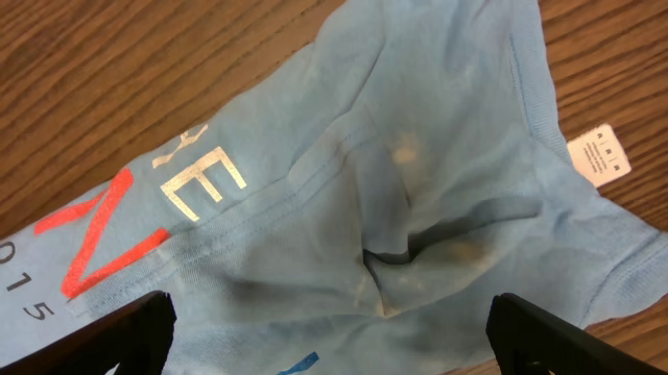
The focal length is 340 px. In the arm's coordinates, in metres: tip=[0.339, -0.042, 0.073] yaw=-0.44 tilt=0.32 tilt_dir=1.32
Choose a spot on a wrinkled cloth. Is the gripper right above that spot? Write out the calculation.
Wrinkled cloth: at (411, 206)
Spot straight below the gripper: (339, 247)
Gap right in the image ≈ 0.034 m
Gap up in the image ≈ 0.017 m
Image right, in the arm's axes = (cos(yaw), sin(yaw)) = (cos(-0.44), sin(-0.44)) = (0.905, -0.426)
Image up, in the arm's axes = (-sin(yaw), cos(yaw)) = (0.426, 0.905)
Move = gap right × image right + gap up × image up = 0.034 × (0.905, -0.426) + 0.017 × (0.426, 0.905) = (0.038, 0.001) m
Target = tip + move = (0.339, -0.042) + (0.038, 0.001) = (0.377, -0.041) m
Length of the move = √(0.038² + 0.001²) = 0.038 m
Lined up (within 0.02 m)? 0.038 ≥ 0.02, so no
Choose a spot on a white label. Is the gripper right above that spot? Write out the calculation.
White label: at (599, 157)
Spot straight below the gripper: (339, 247)
Gap right in the image ≈ 0.125 m
Gap up in the image ≈ 0.041 m
Image right, in the arm's axes = (cos(yaw), sin(yaw)) = (cos(-0.44), sin(-0.44)) = (0.905, -0.426)
Image up, in the arm's axes = (-sin(yaw), cos(yaw)) = (0.426, 0.905)
Move = gap right × image right + gap up × image up = 0.125 × (0.905, -0.426) + 0.041 × (0.426, 0.905) = (0.131, -0.016) m
Target = tip + move = (0.339, -0.042) + (0.131, -0.016) = (0.470, -0.058) m
Length of the move = √(0.131² + (-0.016)²) = 0.132 m
Lined up (within 0.02 m)? 0.132 ≥ 0.02, so no
